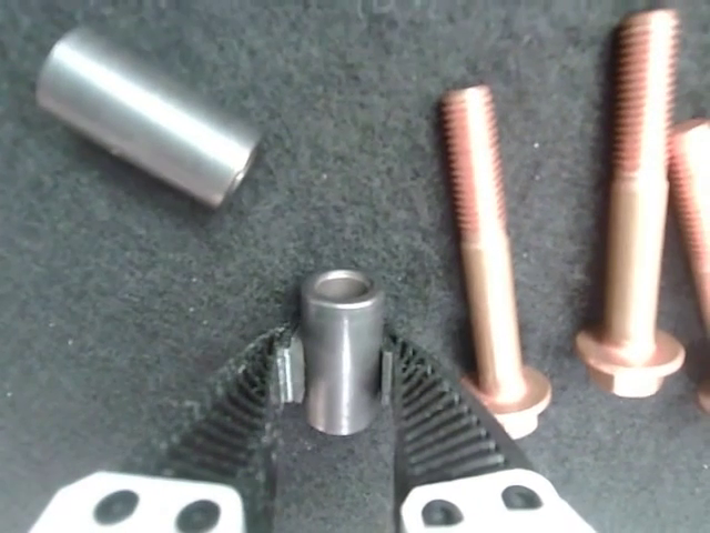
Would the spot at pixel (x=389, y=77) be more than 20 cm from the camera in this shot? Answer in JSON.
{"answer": false}
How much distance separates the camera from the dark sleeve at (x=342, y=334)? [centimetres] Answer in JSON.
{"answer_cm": 11.1}
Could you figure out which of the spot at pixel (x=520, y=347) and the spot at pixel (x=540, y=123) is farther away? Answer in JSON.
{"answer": "spot at pixel (x=520, y=347)"}
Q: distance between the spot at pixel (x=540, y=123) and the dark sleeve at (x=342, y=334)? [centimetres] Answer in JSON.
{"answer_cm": 6.3}
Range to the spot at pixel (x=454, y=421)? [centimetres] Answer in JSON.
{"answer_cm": 9.5}
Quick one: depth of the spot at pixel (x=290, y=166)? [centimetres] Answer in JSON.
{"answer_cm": 11.5}
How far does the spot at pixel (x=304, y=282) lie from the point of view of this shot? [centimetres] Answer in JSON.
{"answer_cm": 11.9}
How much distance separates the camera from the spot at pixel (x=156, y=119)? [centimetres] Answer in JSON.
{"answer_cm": 9.9}
